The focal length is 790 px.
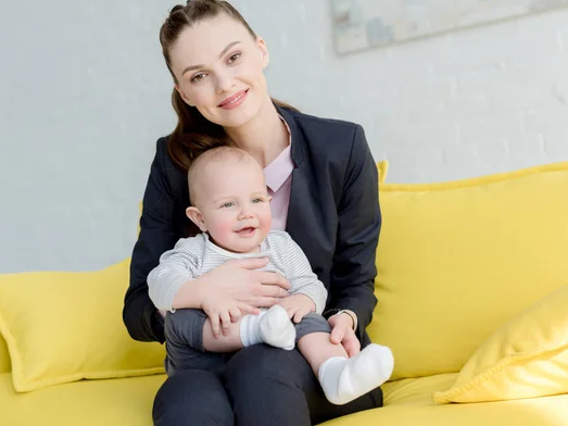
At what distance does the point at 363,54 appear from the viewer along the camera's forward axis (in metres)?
2.98

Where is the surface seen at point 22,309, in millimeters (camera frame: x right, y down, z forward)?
(-706, 259, 2127)

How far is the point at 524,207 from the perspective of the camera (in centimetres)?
179

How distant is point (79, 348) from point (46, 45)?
209cm

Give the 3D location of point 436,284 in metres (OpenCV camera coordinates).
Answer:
(0.35, 0.16, 1.81)

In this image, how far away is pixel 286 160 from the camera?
70.6 inches

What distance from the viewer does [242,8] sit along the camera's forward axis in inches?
127

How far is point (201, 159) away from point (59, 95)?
2249mm

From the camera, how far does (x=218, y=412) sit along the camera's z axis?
127 cm

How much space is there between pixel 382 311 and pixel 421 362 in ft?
0.50

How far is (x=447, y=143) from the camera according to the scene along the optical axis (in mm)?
2866

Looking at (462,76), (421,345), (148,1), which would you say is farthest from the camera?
(148,1)

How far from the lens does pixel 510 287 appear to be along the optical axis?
1.73 metres

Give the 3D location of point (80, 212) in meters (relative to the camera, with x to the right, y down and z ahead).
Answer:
(-0.95, 0.00, 3.70)

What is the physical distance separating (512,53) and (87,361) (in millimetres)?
1747

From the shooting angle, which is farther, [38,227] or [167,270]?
[38,227]

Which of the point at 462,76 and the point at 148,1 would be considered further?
the point at 148,1

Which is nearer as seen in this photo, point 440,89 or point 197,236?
point 197,236

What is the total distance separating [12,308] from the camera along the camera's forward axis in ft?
7.02

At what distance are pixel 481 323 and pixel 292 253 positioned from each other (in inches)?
17.7

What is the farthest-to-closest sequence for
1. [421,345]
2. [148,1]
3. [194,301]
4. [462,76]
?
[148,1] → [462,76] → [421,345] → [194,301]

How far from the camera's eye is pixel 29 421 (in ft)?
5.42

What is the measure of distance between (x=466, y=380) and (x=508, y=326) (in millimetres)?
141
